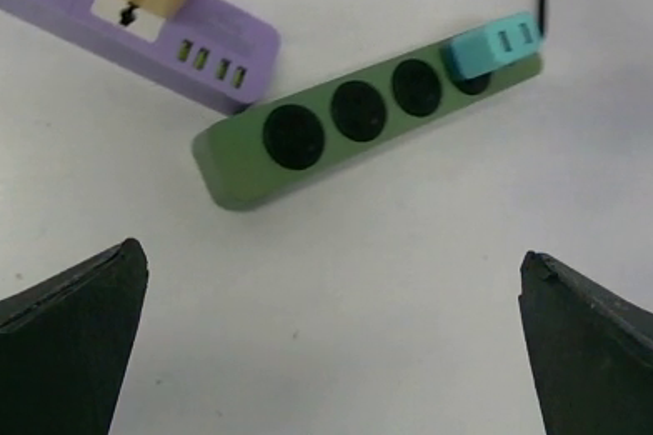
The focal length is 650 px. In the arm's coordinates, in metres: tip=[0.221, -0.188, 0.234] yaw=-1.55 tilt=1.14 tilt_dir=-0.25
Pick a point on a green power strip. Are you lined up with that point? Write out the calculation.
Green power strip: at (272, 147)
Going straight down, the gripper lands at: (137, 285)
Offset right in the image ≈ 0.060 m
Offset up in the image ≈ 0.076 m
Image right, in the arm's axes = (cos(yaw), sin(yaw)) = (cos(-1.55), sin(-1.55)) = (0.021, -1.000)
Image up, in the arm's axes = (-sin(yaw), cos(yaw)) = (1.000, 0.021)
Move = offset right * image right + offset up * image up = 0.060 * (0.021, -1.000) + 0.076 * (1.000, 0.021) = (0.077, -0.058) m
Goal = tip + move = (0.221, -0.188) + (0.077, -0.058) = (0.298, -0.246) m
Distance to move = sqrt(0.077^2 + (-0.058)^2) = 0.096 m
Lined up (within 0.02 m)? 0.096 >= 0.02, so no
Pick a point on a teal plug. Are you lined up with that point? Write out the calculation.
Teal plug: at (505, 40)
Going straight down, the gripper lands at: (137, 285)
Offset right in the image ≈ 0.181 m
Offset up in the image ≈ 0.144 m
Image right, in the arm's axes = (cos(yaw), sin(yaw)) = (cos(-1.55), sin(-1.55)) = (0.021, -1.000)
Image up, in the arm's axes = (-sin(yaw), cos(yaw)) = (1.000, 0.021)
Move = offset right * image right + offset up * image up = 0.181 * (0.021, -1.000) + 0.144 * (1.000, 0.021) = (0.148, -0.178) m
Goal = tip + move = (0.221, -0.188) + (0.148, -0.178) = (0.369, -0.366) m
Distance to move = sqrt(0.148^2 + (-0.178)^2) = 0.231 m
Lined up (within 0.02 m)? 0.231 >= 0.02, so no
